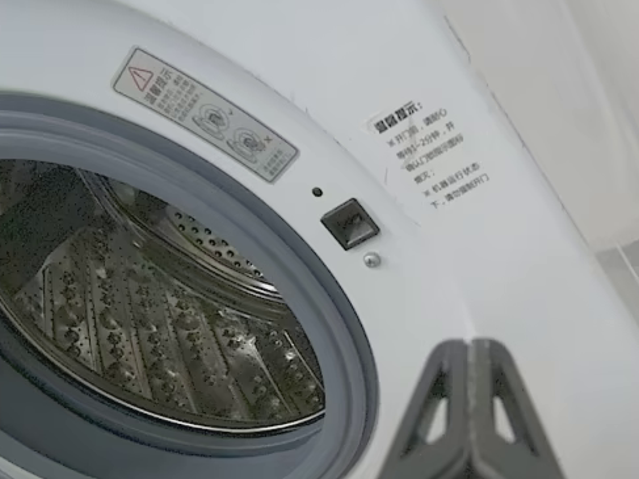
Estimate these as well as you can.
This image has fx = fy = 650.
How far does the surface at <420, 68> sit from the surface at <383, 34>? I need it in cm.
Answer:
1.8 cm.
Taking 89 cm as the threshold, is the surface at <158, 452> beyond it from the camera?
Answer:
No.
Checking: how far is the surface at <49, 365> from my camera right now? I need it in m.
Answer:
0.594 m.
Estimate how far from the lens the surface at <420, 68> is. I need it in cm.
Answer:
26.0 cm.
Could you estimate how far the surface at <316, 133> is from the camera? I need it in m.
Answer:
0.308 m.
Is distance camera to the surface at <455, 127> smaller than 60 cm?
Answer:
Yes.
